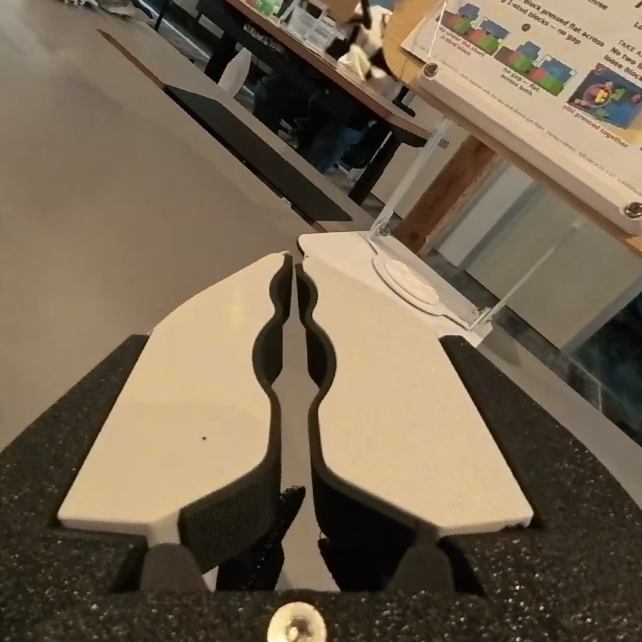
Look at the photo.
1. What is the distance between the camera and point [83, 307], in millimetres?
212 mm
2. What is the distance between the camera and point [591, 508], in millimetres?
67 mm
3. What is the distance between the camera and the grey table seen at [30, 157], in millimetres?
275 mm
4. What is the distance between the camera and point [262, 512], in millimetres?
72 mm
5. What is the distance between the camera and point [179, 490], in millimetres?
67 mm
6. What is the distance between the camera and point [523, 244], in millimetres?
3672 mm
